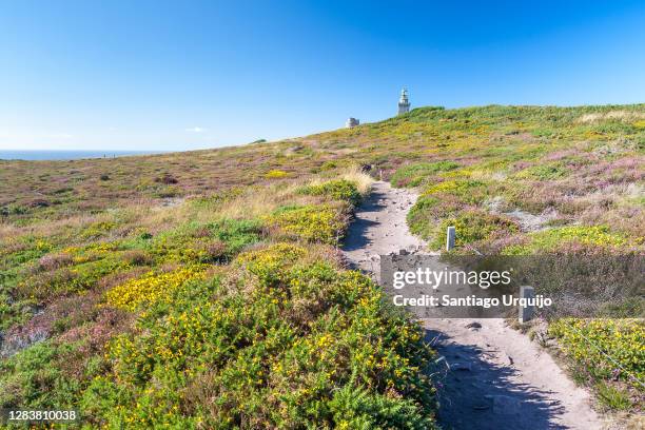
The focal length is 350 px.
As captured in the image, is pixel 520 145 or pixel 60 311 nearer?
pixel 60 311

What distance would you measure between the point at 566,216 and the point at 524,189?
12.6 feet

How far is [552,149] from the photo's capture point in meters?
26.2

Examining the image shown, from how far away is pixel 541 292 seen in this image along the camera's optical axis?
742 cm

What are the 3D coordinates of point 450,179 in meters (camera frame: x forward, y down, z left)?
(20.64, -2.09, -7.59)

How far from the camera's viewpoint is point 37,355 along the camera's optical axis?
623 cm

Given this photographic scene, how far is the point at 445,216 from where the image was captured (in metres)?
13.7

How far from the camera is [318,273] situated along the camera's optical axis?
22.9 ft

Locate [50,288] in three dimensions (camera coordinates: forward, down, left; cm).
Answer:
(898, 189, 703)

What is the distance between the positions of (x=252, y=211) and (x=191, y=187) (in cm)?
1578

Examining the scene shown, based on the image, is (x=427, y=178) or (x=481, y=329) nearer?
(x=481, y=329)

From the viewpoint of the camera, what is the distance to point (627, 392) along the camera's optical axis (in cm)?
494

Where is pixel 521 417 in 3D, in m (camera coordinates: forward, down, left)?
(4.96, 2.89, -2.83)

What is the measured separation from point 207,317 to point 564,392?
574 cm

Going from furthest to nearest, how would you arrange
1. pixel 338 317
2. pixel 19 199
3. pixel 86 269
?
1. pixel 19 199
2. pixel 86 269
3. pixel 338 317

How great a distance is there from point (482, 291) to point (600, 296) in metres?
2.30

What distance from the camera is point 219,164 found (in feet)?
159

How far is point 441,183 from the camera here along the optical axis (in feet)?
62.0

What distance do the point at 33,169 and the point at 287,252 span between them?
58602mm

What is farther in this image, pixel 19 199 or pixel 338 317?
pixel 19 199

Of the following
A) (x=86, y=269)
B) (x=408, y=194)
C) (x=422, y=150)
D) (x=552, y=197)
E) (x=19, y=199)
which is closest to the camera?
(x=86, y=269)

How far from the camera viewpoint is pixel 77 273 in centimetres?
966

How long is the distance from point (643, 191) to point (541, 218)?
4310 mm
